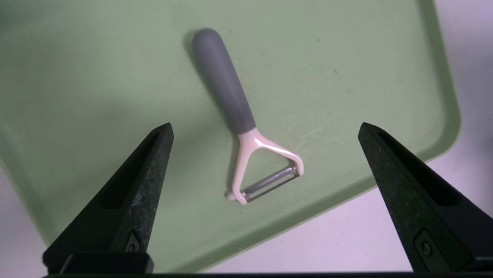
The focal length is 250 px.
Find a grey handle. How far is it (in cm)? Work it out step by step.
Position in the image: (214, 60)
Edge pixels: (201, 29), (245, 132)
Span in the image = sqrt((245 - 201)^2 + (132 - 29)^2) = 112 px
Physical span ≈ 8.7 cm
Depth = focal length * physical span / span in the image = 250 * 8.7 / 112 = 19.4 cm
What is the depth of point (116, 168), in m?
0.204
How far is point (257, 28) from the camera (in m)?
0.216
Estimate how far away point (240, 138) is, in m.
0.205
